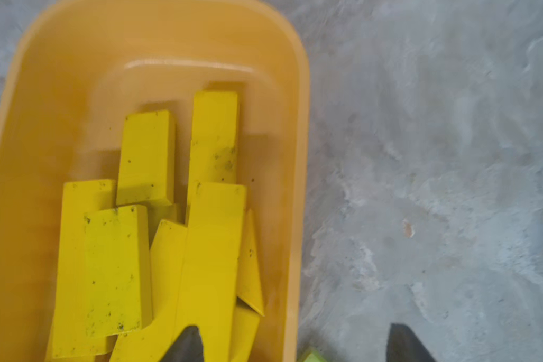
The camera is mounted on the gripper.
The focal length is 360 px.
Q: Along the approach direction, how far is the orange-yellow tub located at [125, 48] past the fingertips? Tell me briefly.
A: About 0.185 metres, forward only.
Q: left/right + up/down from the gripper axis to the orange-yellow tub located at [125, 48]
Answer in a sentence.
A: Adjust 0.122 metres to the left and 0.027 metres up.
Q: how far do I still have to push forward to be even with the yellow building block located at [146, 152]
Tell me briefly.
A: 0.135 metres ahead.
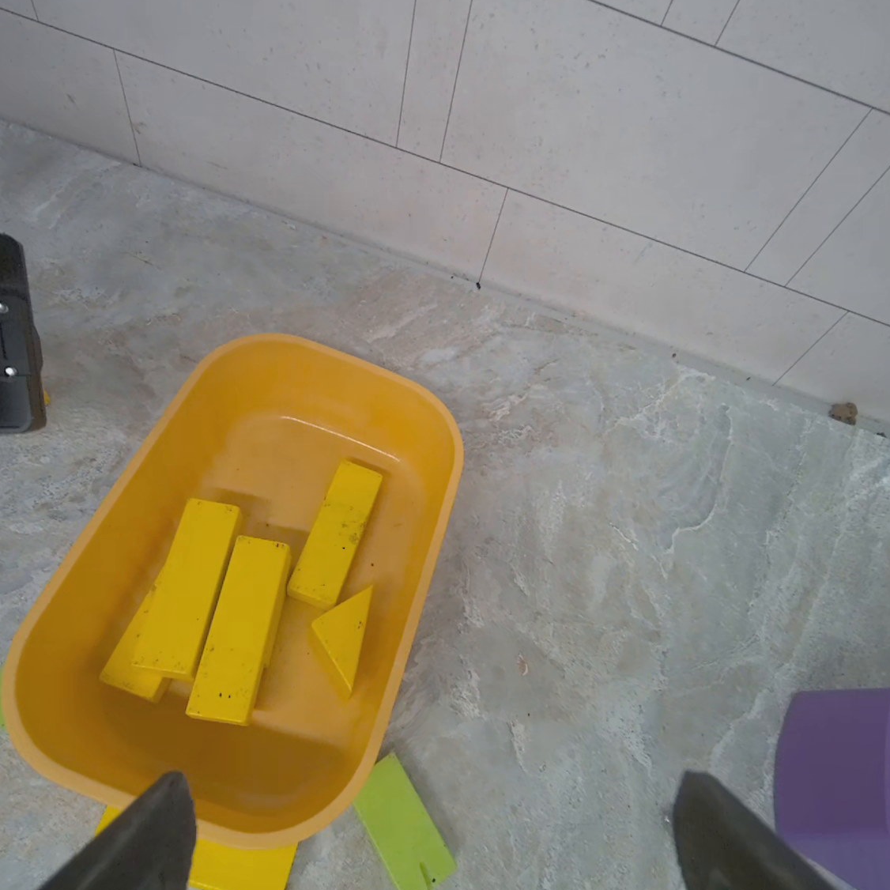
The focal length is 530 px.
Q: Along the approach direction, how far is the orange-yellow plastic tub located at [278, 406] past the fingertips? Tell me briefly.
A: About 0.295 metres, forward only.
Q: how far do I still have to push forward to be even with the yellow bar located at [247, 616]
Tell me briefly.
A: 0.163 metres ahead.
